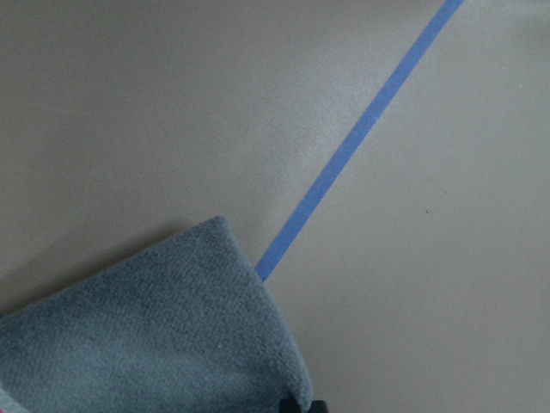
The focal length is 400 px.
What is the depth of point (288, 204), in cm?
22.8
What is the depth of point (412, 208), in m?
0.265
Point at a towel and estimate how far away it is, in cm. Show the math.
Location: (155, 344)
Edge pixels: (9, 314), (280, 314)
Span in the image = 280 - 9 = 271 px
Physical span ≈ 11.2 cm
Depth = focal length × physical span / span in the image = 400 × 11.2 / 271 = 16.5 cm
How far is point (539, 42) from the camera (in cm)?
31.0
